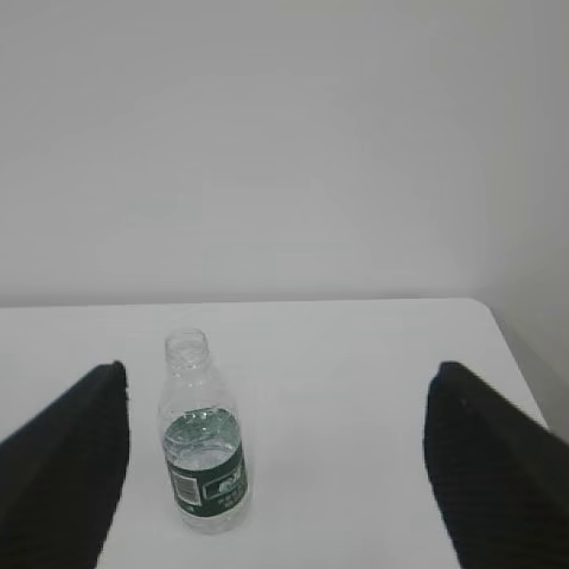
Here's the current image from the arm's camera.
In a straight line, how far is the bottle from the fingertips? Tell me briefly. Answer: Approximately 30.8 centimeters.
